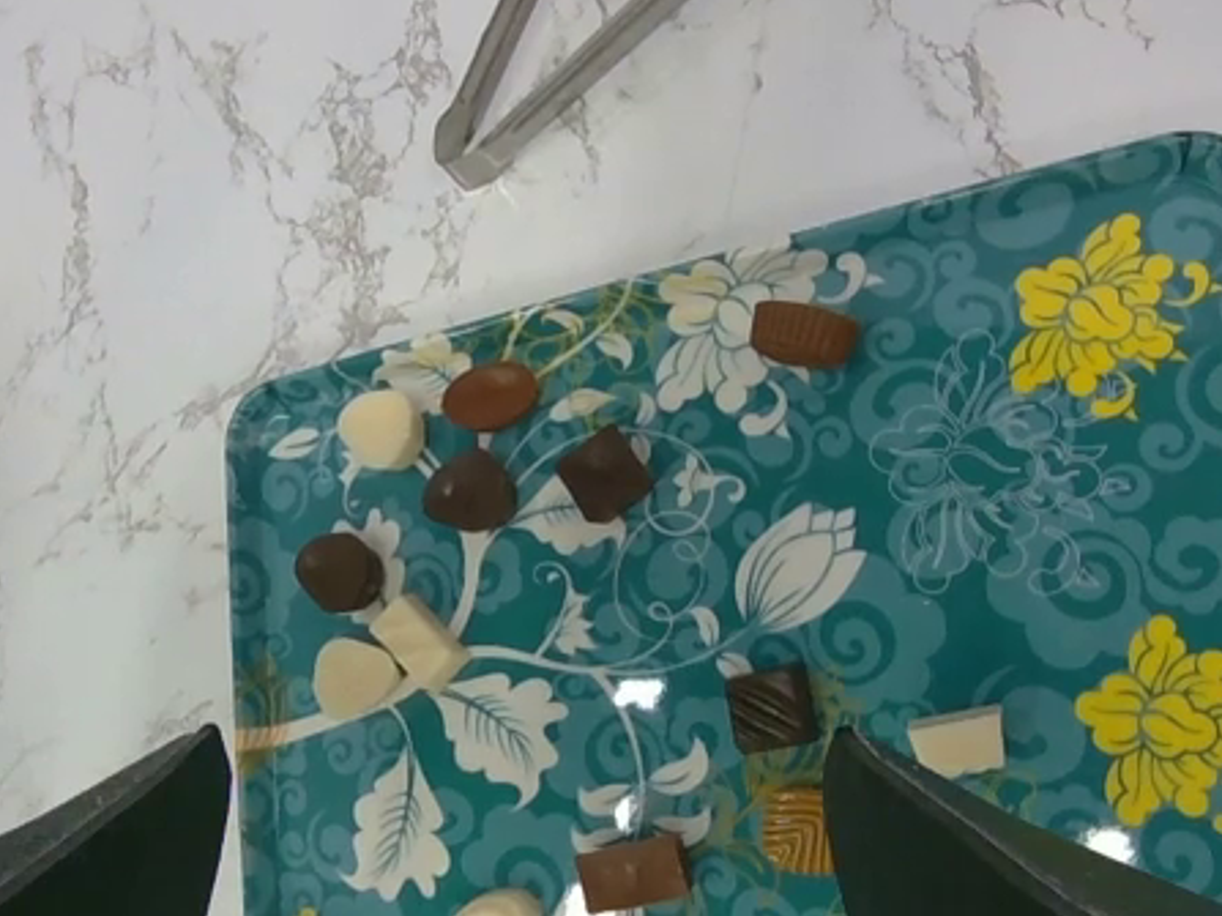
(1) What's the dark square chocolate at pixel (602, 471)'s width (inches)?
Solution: ~1.0in
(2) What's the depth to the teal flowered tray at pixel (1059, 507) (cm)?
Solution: ~33.0cm
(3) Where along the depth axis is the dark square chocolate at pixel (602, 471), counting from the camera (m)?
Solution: ~0.370m
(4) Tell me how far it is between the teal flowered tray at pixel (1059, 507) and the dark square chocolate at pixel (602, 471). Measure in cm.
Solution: ~14.6cm
